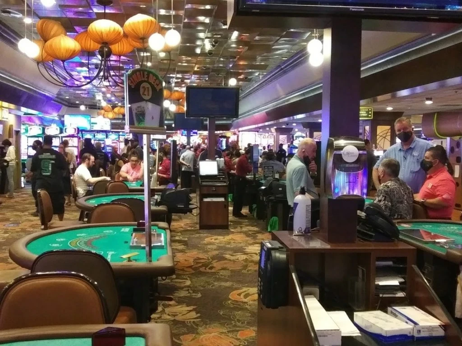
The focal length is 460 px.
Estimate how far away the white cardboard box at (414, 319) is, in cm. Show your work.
Edges: (389, 307), (441, 337)
Actual size ≈ 25.8 cm
Size in pixels = √((441 − 389)² + (337 − 307)²) = 60 px
Distance = focal length × actual size ÷ size in pixels = 460 × 25.8 ÷ 60 = 197.8 cm
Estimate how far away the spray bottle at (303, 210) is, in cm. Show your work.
Edges: (302, 186), (302, 234)
Actual size ≈ 29.0 cm
Size in pixels = 234 − 186 = 48 px
Distance = focal length × actual size ÷ size in pixels = 460 × 29.0 ÷ 48 = 277.9 cm
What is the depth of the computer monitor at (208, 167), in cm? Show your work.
Edges: (198, 168), (218, 168)
Actual size ≈ 36.4 cm
Size in pixels = 218 − 198 = 20 px
Distance = focal length × actual size ÷ size in pixels = 460 × 36.4 ÷ 20 = 837.2 cm
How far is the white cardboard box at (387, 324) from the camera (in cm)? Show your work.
Edges: (353, 312), (411, 339)
Actual size ≈ 28.0 cm
Size in pixels = √((411 − 353)² + (339 − 312)²) = 64 px
Distance = focal length × actual size ÷ size in pixels = 460 × 28.0 ÷ 64 = 201.2 cm
